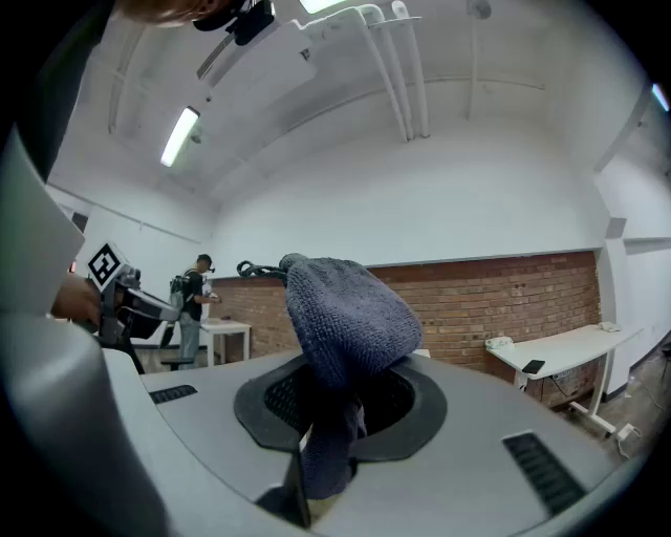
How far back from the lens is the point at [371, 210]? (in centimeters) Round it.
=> It's roughly 132 cm from the lens.
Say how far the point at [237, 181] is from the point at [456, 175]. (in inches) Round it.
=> 127 in
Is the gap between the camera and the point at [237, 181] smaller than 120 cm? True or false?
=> False.
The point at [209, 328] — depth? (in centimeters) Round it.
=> Around 138 cm.
